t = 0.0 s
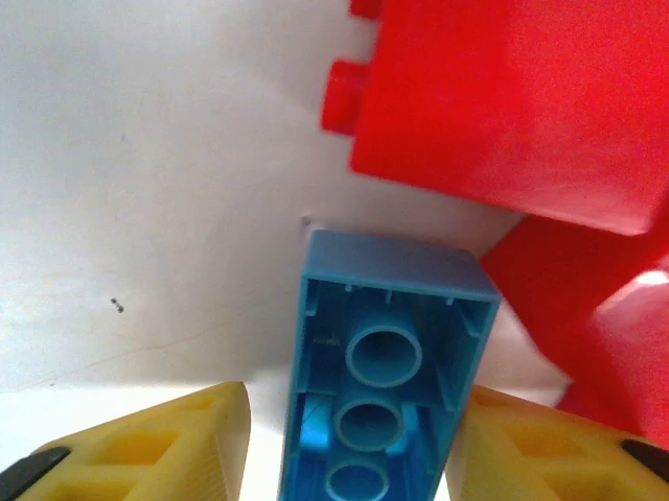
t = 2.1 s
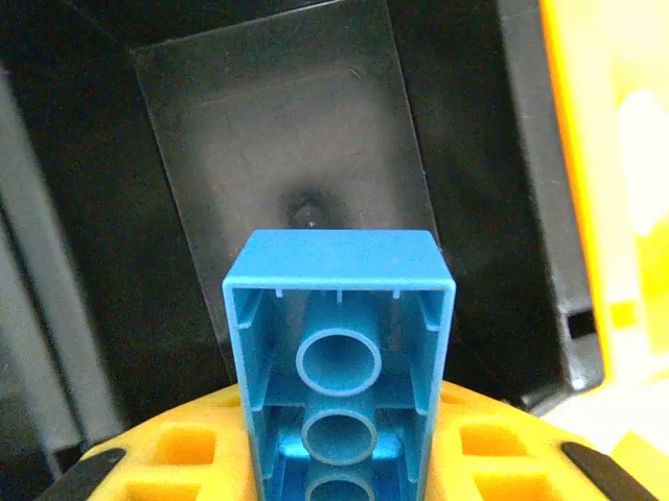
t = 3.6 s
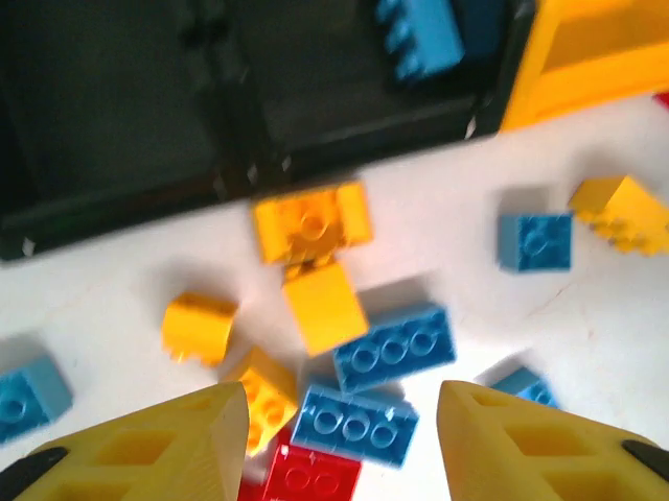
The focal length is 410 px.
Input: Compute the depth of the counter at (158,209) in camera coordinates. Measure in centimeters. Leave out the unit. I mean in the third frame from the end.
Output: 8.6
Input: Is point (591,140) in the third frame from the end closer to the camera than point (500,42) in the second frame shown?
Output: Yes
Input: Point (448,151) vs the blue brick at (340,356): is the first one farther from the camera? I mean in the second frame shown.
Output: Yes
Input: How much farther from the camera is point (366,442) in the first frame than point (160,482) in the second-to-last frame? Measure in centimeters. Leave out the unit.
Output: 2.3
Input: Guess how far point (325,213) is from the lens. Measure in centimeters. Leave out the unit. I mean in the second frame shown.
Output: 16.2
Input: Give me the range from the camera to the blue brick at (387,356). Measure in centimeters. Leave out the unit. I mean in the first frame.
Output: 7.5
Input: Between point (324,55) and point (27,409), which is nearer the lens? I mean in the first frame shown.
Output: point (324,55)
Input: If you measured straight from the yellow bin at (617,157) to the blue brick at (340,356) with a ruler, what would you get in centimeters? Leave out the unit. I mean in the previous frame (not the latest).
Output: 7.3
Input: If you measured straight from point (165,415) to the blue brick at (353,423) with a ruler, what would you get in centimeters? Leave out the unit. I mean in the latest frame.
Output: 16.5
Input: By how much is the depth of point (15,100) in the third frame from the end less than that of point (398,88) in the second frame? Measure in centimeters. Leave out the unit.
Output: 7.9
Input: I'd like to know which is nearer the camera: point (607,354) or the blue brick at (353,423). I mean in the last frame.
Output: blue brick at (353,423)
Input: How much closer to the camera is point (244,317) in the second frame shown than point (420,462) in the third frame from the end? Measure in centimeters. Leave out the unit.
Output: 2.3
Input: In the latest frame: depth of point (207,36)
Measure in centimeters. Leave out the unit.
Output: 13.9
